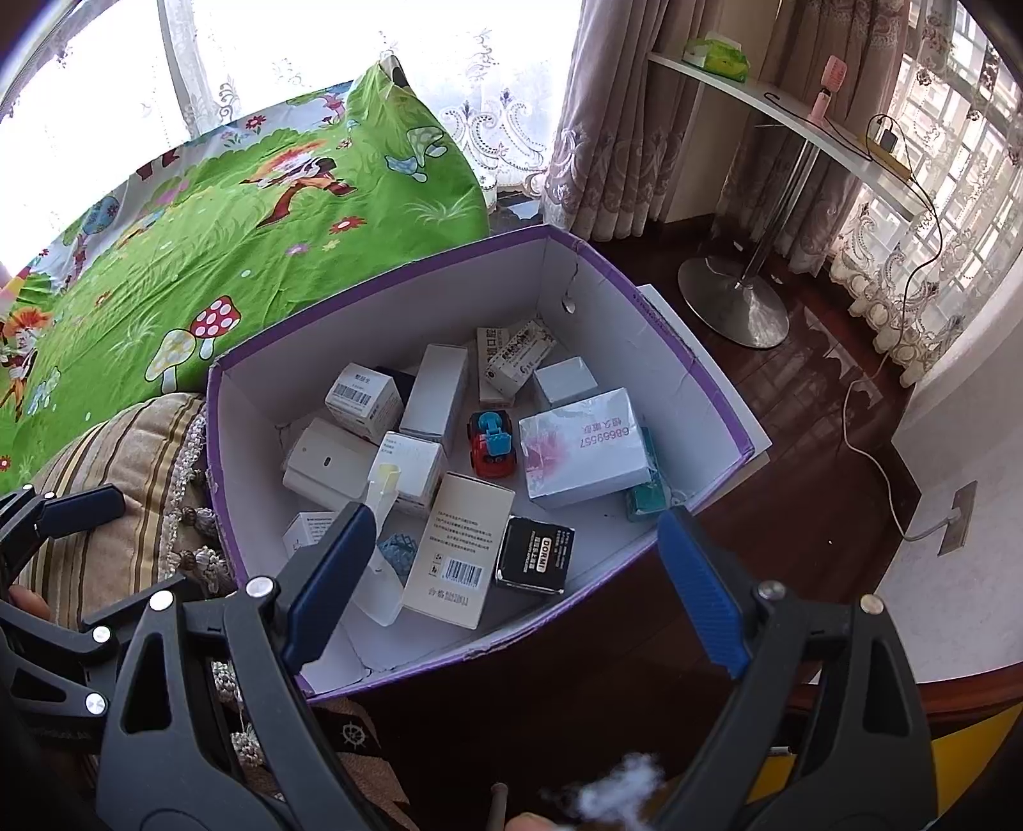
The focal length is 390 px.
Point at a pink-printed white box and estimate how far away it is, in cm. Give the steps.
Pixel: (578, 447)
Edge pixels: (524, 468), (641, 433)
Size in pixels = √((641 - 524)² + (468 - 433)²) = 122 px
Actual size ≈ 8.8 cm
Distance = focal length · actual size / size in pixels = 390 · 8.8 / 122 = 28.1 cm
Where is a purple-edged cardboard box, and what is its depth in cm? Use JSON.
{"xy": [702, 384], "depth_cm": 24.1}
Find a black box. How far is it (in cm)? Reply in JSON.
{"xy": [536, 555], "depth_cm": 20.4}
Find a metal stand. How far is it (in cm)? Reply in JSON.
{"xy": [735, 305], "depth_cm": 112.1}
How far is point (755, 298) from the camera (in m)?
1.124
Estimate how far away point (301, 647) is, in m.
0.058
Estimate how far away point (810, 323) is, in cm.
123.8
